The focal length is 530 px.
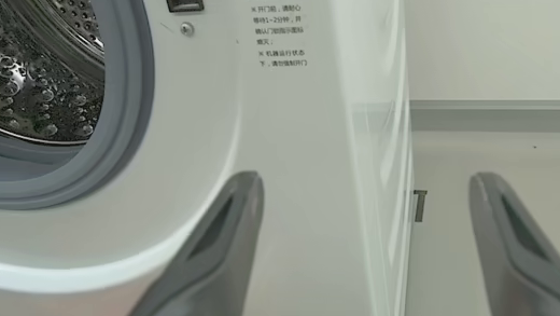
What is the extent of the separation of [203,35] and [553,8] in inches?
27.32

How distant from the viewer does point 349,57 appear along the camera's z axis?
30.7 cm

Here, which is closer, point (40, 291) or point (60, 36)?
point (40, 291)

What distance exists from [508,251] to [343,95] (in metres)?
0.232

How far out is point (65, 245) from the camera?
0.466 m

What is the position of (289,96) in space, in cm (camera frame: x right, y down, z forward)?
(0.5, -3.7, 31.9)

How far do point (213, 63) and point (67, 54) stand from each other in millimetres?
557

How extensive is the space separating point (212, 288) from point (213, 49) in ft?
0.874

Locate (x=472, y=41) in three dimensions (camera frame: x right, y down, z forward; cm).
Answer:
(32.4, -20.0, 87.4)

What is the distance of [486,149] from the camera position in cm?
95.4

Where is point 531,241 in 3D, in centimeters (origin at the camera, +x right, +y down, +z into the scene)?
(4.5, 1.5, 9.0)

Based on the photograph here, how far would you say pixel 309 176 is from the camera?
1.143ft

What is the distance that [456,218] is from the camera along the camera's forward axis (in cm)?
79.9

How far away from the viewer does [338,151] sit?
13.12 inches

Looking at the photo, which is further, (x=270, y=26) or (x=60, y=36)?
(x=60, y=36)

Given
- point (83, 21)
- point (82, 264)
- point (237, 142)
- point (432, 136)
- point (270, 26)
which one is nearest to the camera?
point (270, 26)

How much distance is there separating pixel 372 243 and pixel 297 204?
74 mm

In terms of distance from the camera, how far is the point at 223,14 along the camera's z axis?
0.319 metres

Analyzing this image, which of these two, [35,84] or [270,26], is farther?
[35,84]

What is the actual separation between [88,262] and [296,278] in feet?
0.611

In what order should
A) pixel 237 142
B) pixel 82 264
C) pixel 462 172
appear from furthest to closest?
pixel 462 172, pixel 82 264, pixel 237 142

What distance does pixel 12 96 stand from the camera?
0.669 meters

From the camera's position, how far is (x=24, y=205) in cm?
44.6
